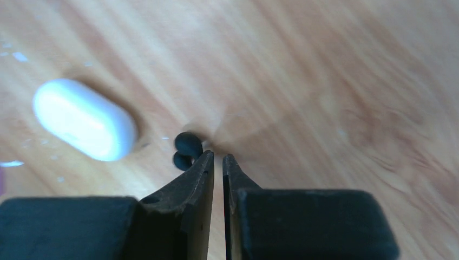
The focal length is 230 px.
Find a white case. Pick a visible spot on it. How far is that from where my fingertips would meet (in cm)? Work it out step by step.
Where the fingertips would meet: pixel (217, 156), depth ≈ 14.9 cm
White case: pixel (84, 119), depth ≈ 13.7 cm
Ahead = object depth − fingertip depth = 13.7 − 14.9 = -1.2 cm
Right of the fingertips ≈ -7.9 cm
Down from the fingertips ≈ -2.4 cm
Straight-line distance = √(ahead² + right² + down²) = √((-1.2)² + (-7.9)² + (-2.4)²) = 8.3 cm
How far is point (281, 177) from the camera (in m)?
0.15
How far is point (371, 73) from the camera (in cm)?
11.6
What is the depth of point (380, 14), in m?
0.11
